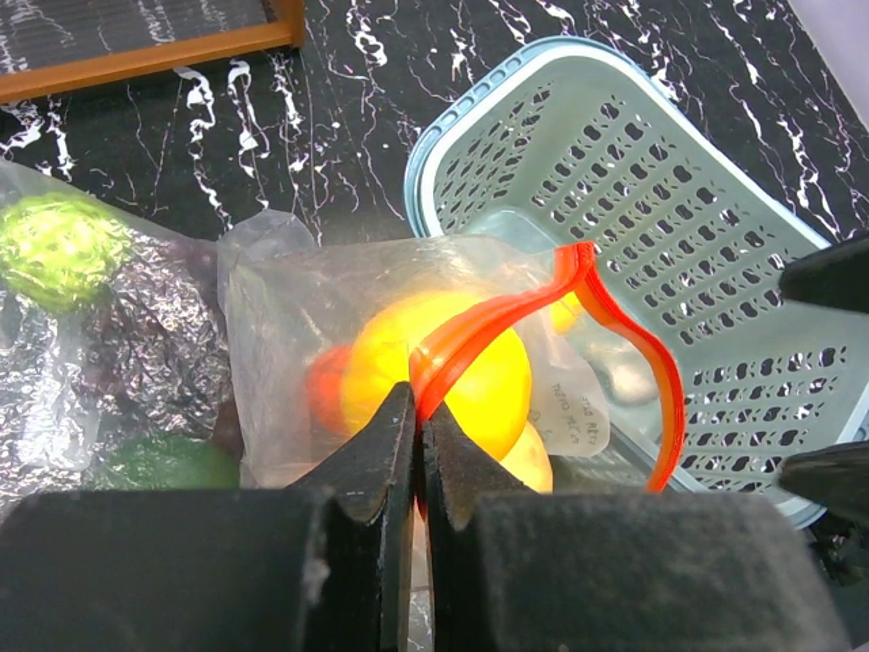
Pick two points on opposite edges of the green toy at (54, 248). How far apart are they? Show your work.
Physical span ≈ 6.8 cm
Endpoints: (25, 293), (87, 199)
Span in the image = √((87 - 25)² + (293 - 199)²) = 113 px
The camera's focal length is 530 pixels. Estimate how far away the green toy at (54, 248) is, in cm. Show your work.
Distance = focal length · physical span / span in the image = 530 · 6.8 / 113 = 31.9 cm
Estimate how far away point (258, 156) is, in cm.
46.1
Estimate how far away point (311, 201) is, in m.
0.459
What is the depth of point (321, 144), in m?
0.476
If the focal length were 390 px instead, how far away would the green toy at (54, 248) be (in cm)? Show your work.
Distance = focal length · physical span / span in the image = 390 · 6.8 / 113 = 23.5 cm
